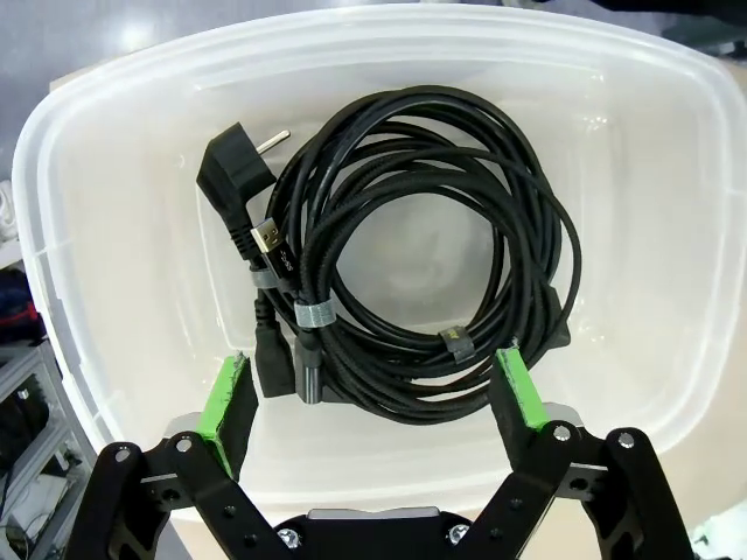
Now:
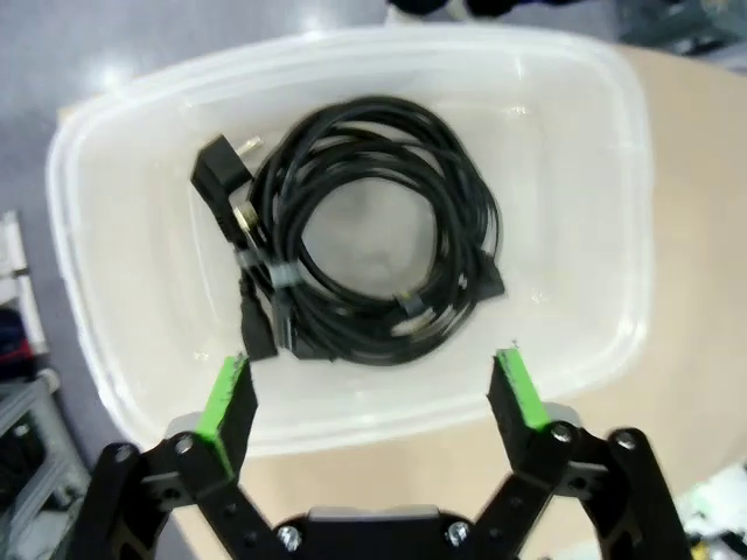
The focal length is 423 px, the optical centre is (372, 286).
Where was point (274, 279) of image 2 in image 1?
[300, 319]
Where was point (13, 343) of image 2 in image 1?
[19, 306]
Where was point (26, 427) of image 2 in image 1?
[27, 392]
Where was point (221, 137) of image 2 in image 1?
[238, 127]
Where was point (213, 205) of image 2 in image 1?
[225, 215]
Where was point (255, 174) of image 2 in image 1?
[280, 176]
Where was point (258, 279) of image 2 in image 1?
[279, 304]
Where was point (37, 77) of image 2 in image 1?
[54, 34]
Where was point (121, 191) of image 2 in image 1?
[113, 191]
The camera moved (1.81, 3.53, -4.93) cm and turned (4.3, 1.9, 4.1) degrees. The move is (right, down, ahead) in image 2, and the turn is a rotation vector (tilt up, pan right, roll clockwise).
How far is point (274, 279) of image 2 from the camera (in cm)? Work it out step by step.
In image 1: (300, 319)
Lens distortion: small
Without the rotation = (300, 319) rotated by (-4.3, -1.9, -4.1) degrees = (288, 357)
Disparity in y = 357 - 279 = 78 px
Pixels from centre = 357 - 286 = 71 px
Depth = (focal length * move down - pixels from centre * move ahead) / disparity = (423 * 3.53 - 71 * (-4.93)) / 78 = (1493.19 - (-350.03)) / 78 = 1843.22 / 78 = 23.6 cm
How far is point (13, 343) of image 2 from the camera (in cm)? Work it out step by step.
In image 1: (19, 306)
Lens distortion: too large to triangulate
Estimated depth ≈ 107.7 cm
